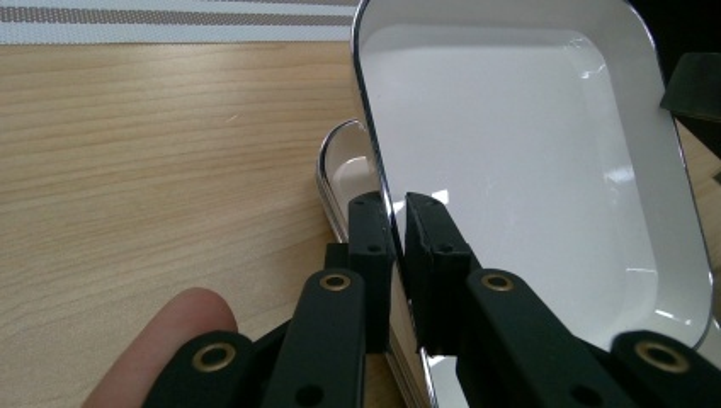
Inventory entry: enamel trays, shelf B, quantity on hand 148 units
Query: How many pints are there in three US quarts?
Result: 6 pints
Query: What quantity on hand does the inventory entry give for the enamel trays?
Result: 148 units
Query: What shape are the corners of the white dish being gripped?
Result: Rounded
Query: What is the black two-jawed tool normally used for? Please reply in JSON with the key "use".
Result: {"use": "gripping and picking up objects"}
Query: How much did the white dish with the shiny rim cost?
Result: Can't tell from the photo
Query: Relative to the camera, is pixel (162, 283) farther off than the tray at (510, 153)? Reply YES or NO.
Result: NO
